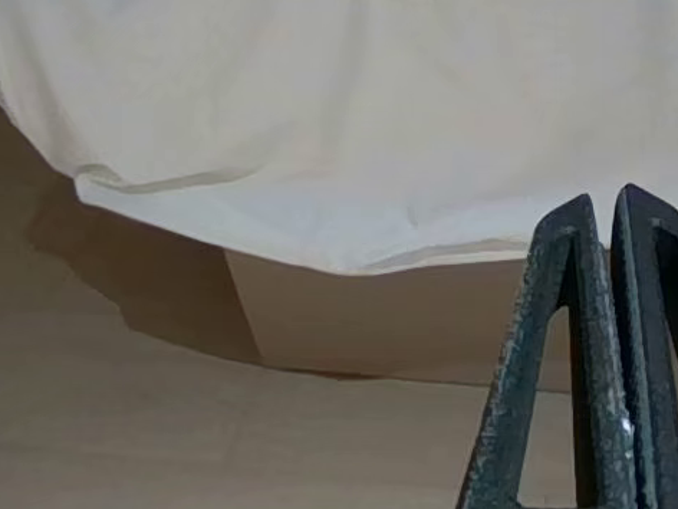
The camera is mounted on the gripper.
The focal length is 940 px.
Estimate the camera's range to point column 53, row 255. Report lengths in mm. 1287 mm.
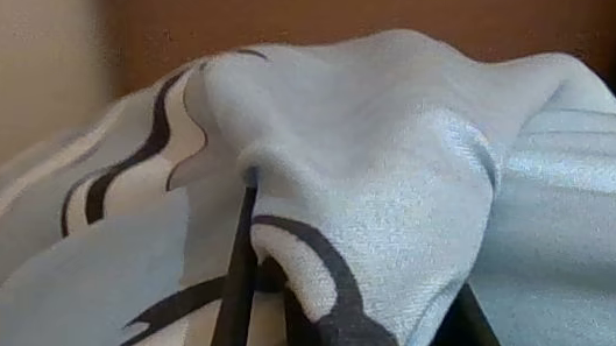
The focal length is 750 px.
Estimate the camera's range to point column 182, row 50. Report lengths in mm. 645 mm.
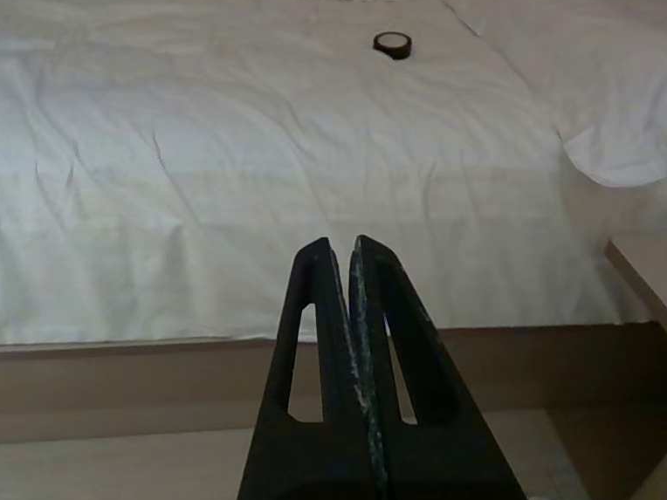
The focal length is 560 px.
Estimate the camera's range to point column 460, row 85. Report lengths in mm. 728 mm.
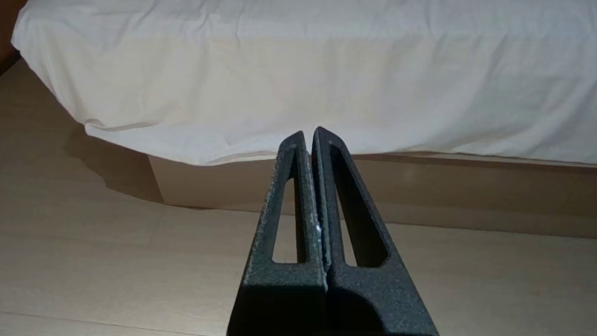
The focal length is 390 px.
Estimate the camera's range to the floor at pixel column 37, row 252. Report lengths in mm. 935 mm.
